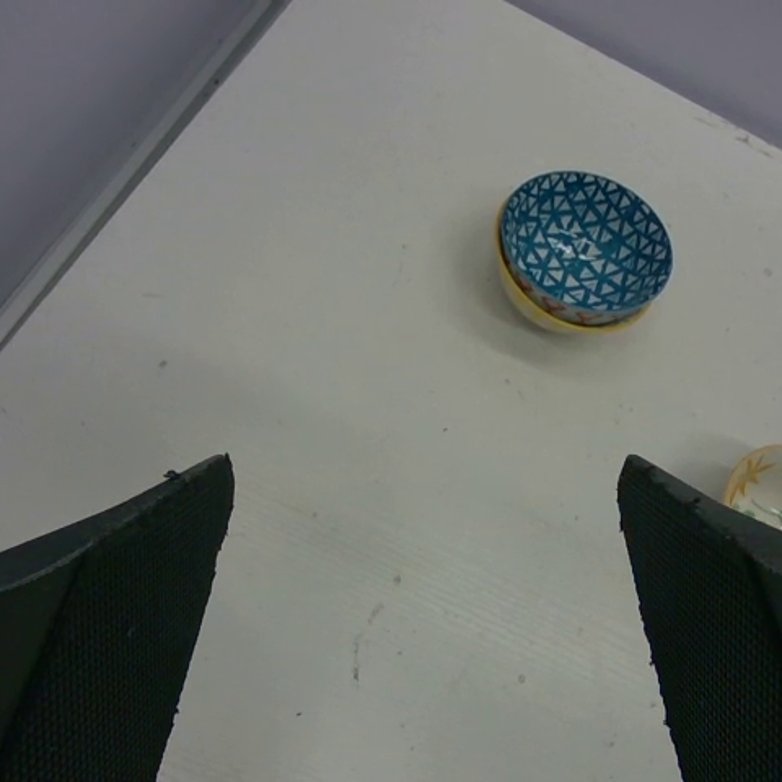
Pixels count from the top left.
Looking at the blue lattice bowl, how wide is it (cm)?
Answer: 11.7 cm
